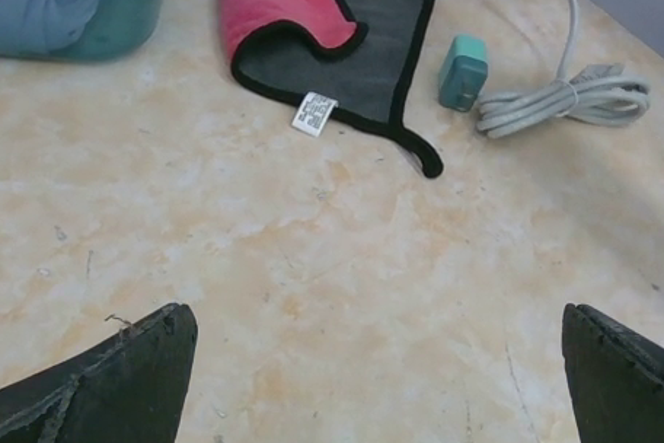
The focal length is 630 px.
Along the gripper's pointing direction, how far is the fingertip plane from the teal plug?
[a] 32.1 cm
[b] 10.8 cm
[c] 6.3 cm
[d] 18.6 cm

[a] 32.1 cm

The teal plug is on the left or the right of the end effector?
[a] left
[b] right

[b] right

